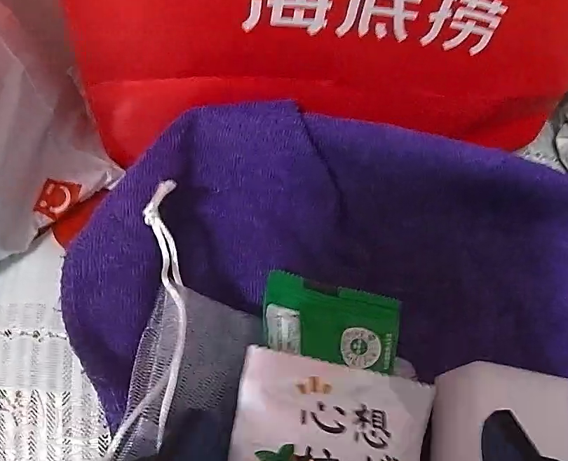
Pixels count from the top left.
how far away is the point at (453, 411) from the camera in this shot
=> 12.4 centimeters.
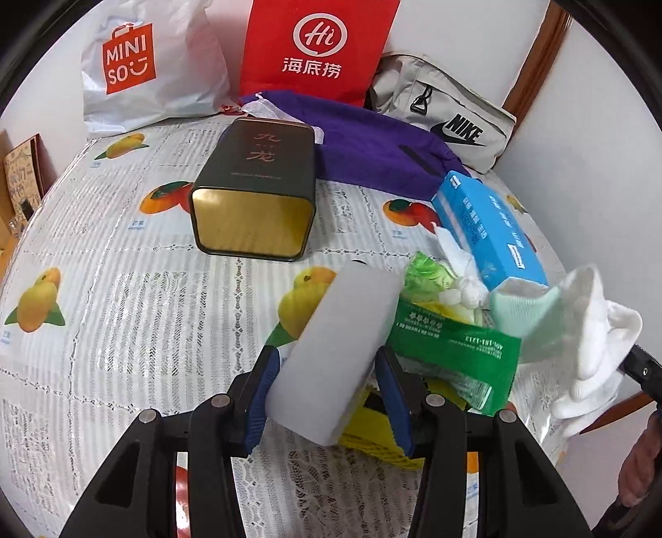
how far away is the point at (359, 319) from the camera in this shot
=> 10.5 centimeters.
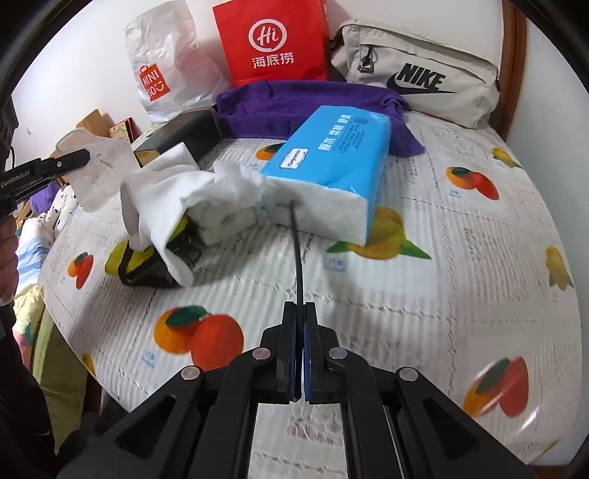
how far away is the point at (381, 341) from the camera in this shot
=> 13.7 centimeters.
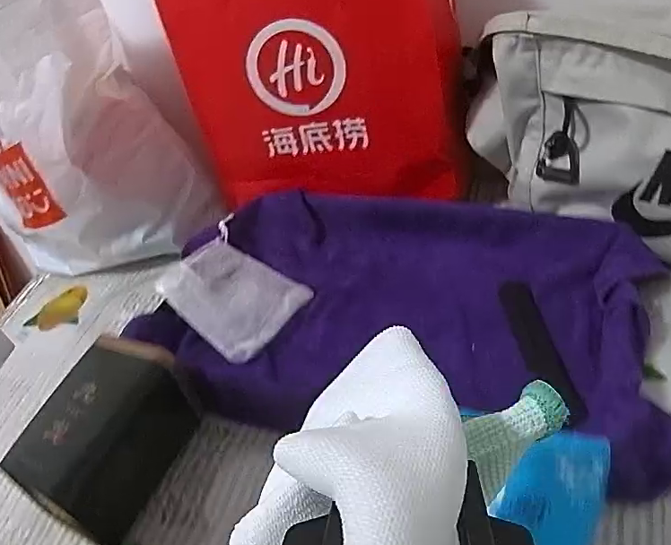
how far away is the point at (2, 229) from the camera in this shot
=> 83.3 centimeters.
